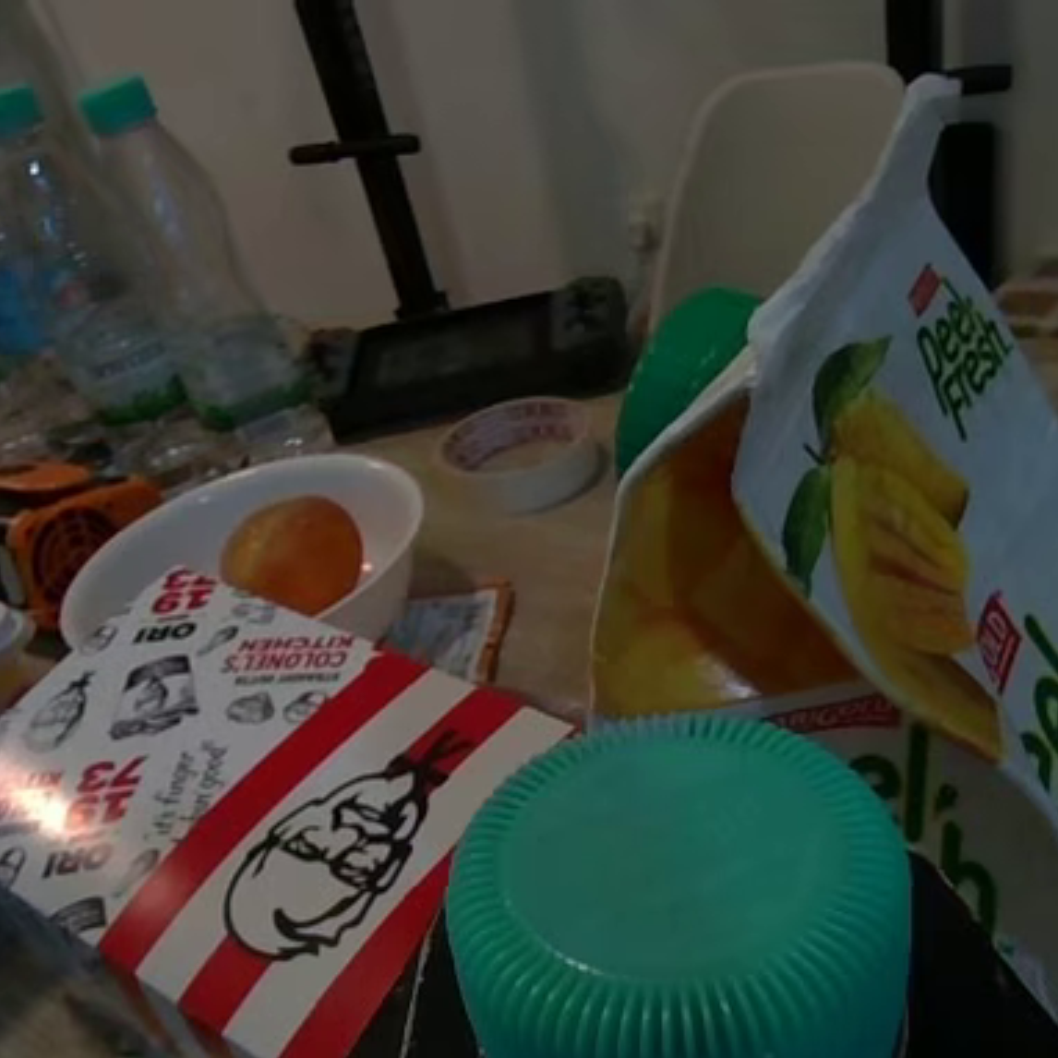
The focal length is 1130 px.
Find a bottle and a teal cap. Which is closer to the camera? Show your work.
Bottle: at (245, 380), depth ≈ 55.9 cm
Teal cap: at (677, 898), depth ≈ 6.7 cm
Depths: 6.7 < 55.9
Closer: teal cap
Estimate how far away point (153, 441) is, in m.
0.587
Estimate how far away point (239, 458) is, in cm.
58.1
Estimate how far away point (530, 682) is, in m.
0.452
